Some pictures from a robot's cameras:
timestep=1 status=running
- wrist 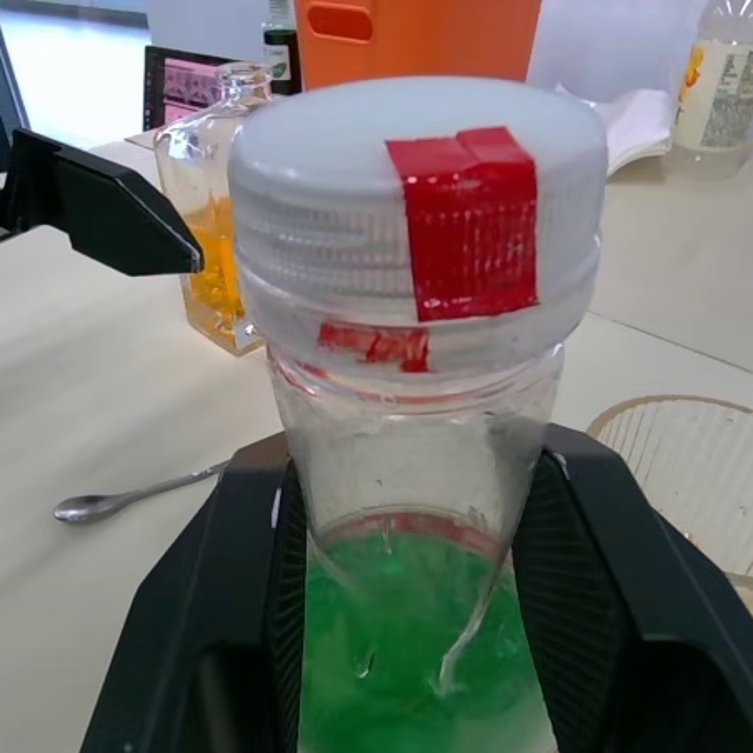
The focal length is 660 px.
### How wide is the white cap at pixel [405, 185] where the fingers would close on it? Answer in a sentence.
My estimate is 34 mm.

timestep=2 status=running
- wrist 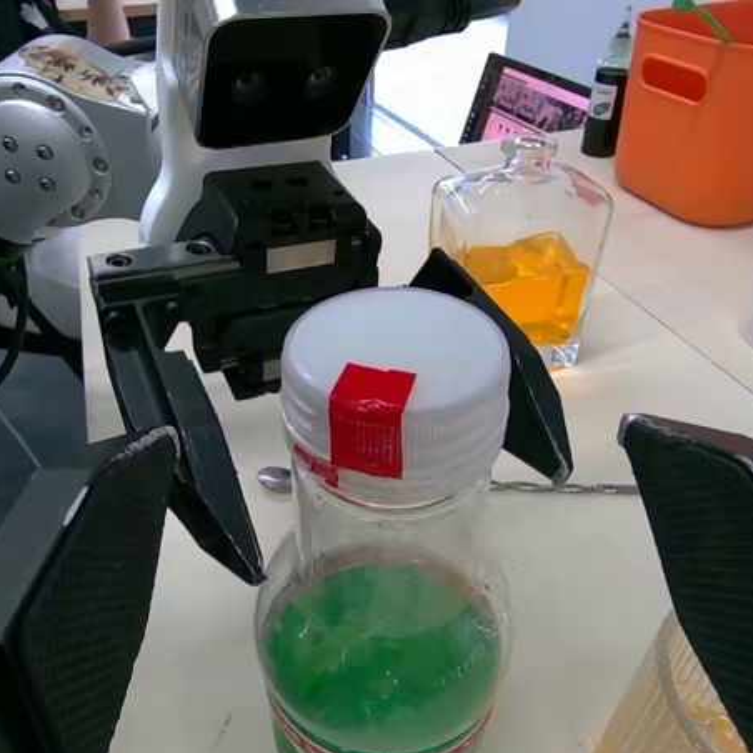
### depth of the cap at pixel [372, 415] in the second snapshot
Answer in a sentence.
It's 85 mm away.

